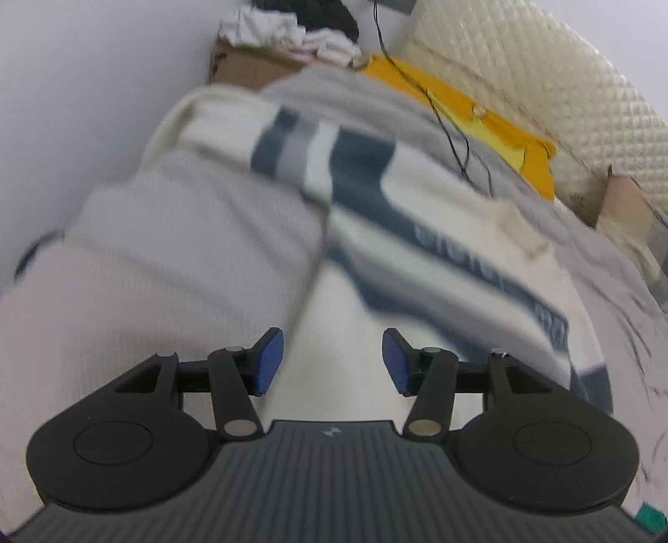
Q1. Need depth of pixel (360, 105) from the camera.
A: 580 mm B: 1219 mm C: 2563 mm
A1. A

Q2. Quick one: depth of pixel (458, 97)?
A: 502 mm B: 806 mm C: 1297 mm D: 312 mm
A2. B

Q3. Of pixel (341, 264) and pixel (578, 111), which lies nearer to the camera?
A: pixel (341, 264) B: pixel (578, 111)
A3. A

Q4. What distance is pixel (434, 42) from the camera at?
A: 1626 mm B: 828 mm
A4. B

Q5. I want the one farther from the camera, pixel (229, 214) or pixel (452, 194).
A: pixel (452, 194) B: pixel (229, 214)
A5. A

